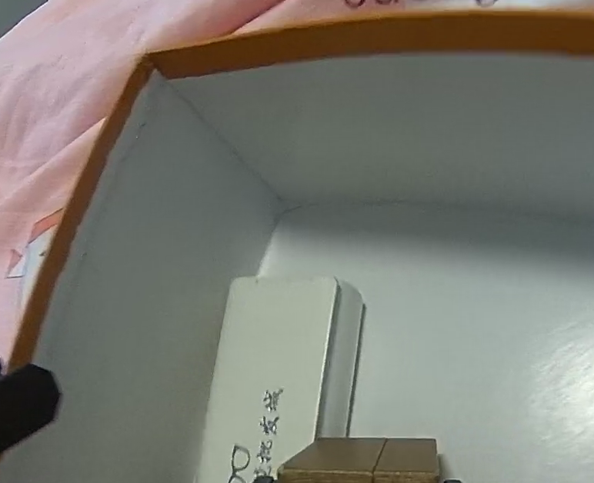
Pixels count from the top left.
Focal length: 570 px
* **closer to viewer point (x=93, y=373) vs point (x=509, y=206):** Point (x=93, y=373).
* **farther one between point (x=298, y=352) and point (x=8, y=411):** Point (x=298, y=352).
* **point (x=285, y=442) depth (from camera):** 20.1cm.
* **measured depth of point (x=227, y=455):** 20.9cm.
